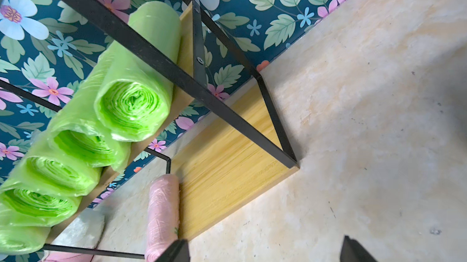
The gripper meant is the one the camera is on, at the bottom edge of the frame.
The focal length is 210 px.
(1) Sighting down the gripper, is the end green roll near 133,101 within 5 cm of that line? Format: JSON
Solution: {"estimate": false}
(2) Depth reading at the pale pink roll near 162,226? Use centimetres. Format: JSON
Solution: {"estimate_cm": 32.8}
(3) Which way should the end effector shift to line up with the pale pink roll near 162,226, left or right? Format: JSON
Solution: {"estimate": "left"}
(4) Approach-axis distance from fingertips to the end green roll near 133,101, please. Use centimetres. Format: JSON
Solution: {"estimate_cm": 8.4}
